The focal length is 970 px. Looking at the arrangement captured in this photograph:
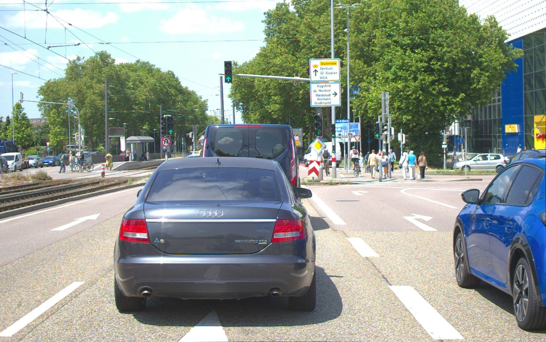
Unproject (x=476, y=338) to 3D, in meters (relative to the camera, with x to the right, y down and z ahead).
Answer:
(1.68, 1.38, 7.95)

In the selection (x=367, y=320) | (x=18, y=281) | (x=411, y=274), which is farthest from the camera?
(x=411, y=274)

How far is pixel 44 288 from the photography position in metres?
10.7

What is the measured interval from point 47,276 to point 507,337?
5.85m

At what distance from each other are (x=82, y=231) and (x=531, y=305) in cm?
1152

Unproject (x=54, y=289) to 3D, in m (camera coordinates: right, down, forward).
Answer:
(-2.33, 1.30, 10.47)

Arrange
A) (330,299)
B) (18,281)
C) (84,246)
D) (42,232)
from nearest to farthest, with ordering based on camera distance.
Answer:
(330,299)
(18,281)
(84,246)
(42,232)

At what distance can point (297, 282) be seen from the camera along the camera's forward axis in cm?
810

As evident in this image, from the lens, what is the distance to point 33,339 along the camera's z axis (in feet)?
25.7

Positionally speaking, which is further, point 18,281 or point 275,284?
point 18,281

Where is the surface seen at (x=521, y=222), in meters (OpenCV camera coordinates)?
(2.16, 0.47, 8.41)

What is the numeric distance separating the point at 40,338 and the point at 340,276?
471 centimetres

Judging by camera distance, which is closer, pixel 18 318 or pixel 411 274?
pixel 18 318

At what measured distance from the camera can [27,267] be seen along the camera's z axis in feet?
41.1

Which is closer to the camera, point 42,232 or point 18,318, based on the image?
point 18,318

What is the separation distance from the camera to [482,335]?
8.07 m

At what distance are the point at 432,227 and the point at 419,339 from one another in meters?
11.6

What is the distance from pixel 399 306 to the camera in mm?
9474

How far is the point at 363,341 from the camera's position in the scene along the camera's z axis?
309 inches

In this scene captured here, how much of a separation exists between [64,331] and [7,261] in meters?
5.28

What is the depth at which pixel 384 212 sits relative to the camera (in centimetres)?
2403

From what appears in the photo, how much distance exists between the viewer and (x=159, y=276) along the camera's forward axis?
8.07 meters

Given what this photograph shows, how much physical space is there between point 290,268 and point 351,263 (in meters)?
4.96
